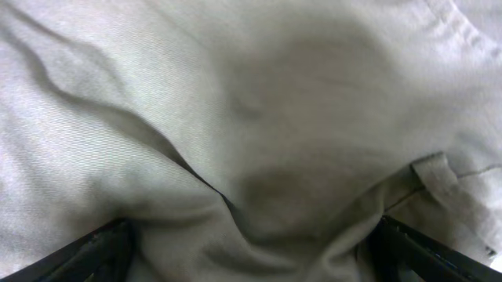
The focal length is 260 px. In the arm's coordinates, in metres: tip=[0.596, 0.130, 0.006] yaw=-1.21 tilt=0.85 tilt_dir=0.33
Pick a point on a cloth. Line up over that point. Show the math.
Cloth: at (215, 120)
Where the gripper would land: (250, 231)
Gap right in the image ≈ -0.014 m
Gap up in the image ≈ 0.037 m
Image right, in the arm's axes = (cos(yaw), sin(yaw)) = (cos(-1.21), sin(-1.21)) = (0.353, -0.936)
Image up, in the arm's axes = (-sin(yaw), cos(yaw)) = (0.936, 0.353)
Move = gap right × image right + gap up × image up = -0.014 × (0.353, -0.936) + 0.037 × (0.936, 0.353) = (0.030, 0.026) m
Target = tip + move = (0.596, 0.130) + (0.030, 0.026) = (0.626, 0.156) m
Length of the move = √(0.030² + 0.026²) = 0.040 m
Lined up to begin with (within 0.02 m)? 0.040 ≥ 0.02, so no
